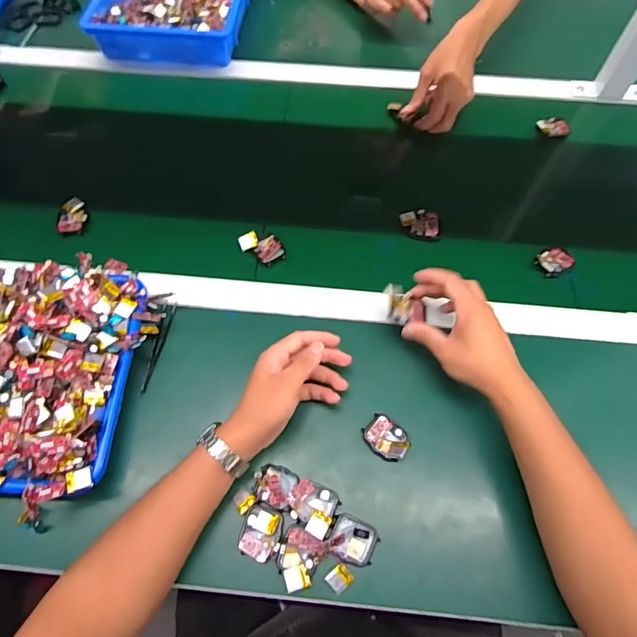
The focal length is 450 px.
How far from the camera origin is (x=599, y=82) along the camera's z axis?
0.706 m

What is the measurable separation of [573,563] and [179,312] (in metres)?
0.474

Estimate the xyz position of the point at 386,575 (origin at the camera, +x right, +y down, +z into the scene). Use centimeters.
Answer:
(6.6, 25.0, 43.8)

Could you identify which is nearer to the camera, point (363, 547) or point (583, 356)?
point (363, 547)

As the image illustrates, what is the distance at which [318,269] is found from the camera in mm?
618

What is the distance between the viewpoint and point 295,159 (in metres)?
1.346

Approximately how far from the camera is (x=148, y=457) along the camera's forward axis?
501 mm

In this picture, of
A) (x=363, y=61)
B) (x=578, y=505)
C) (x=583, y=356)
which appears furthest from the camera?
(x=363, y=61)

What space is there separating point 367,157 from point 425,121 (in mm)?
638

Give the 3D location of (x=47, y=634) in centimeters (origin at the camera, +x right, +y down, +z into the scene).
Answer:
(-21.4, 24.9, 35.5)

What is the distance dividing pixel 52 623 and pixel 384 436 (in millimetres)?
328

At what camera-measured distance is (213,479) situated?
1.377 feet

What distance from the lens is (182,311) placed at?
553 millimetres

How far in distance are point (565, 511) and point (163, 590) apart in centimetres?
36.2

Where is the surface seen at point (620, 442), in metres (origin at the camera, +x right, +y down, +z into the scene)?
(0.363, 0.149, 0.543)

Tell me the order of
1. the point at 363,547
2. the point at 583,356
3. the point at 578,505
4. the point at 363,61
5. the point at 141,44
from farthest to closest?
the point at 363,61 > the point at 141,44 > the point at 583,356 > the point at 363,547 > the point at 578,505

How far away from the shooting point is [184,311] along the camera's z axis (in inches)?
21.81

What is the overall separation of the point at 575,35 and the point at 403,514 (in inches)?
29.80

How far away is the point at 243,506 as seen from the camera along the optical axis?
44.8 cm

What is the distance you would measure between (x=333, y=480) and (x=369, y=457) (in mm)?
44

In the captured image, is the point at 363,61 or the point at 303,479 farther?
the point at 363,61

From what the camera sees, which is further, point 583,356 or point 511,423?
point 583,356

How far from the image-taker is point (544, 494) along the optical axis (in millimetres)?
411
